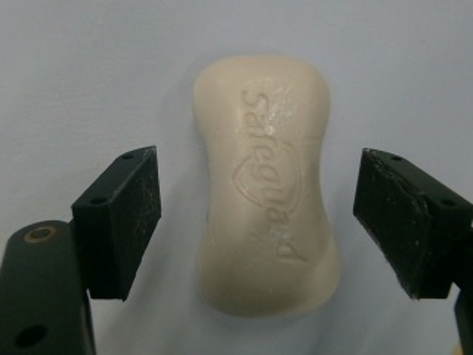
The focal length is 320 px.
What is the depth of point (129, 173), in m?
0.084
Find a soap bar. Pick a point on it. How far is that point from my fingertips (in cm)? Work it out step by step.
Where the fingertips would meet: pixel (252, 163), depth ≈ 10.8 cm
Soap bar: pixel (266, 256), depth ≈ 10.3 cm
Ahead = object depth − fingertip depth = 10.3 − 10.8 = -0.5 cm
Right of the fingertips ≈ 0.4 cm
Down from the fingertips ≈ 3.0 cm
Straight-line distance = √(ahead² + right² + down²) = √((-0.5)² + 0.4² + 3.0²) = 3.1 cm
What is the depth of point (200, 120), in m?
0.117
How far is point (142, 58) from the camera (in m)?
0.137
